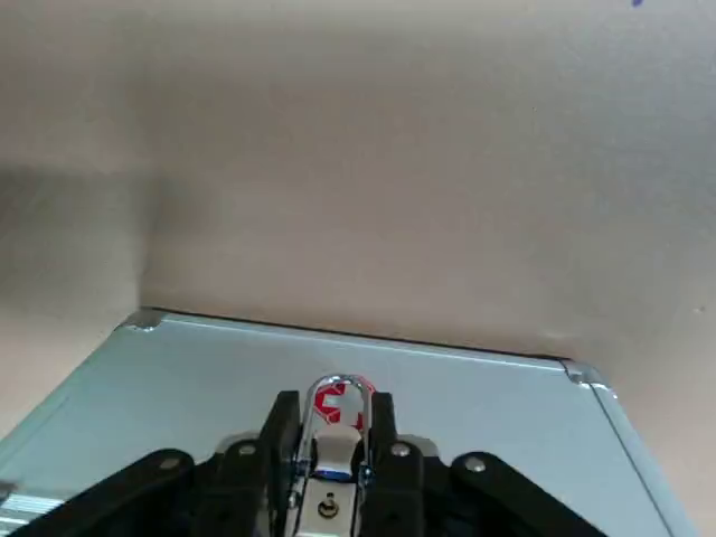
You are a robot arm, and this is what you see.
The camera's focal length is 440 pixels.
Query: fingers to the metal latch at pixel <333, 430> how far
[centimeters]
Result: About 0.5 centimeters straight-line.
